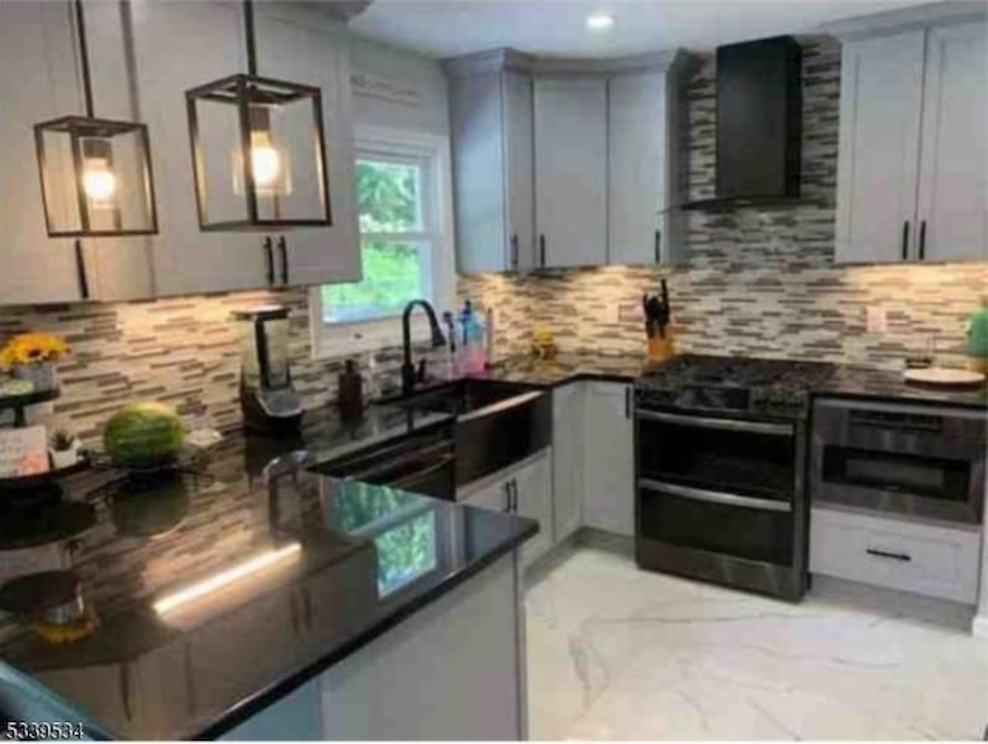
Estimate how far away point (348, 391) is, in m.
3.162
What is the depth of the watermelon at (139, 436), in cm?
224.8
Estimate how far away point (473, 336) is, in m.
3.814
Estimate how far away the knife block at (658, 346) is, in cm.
408.6
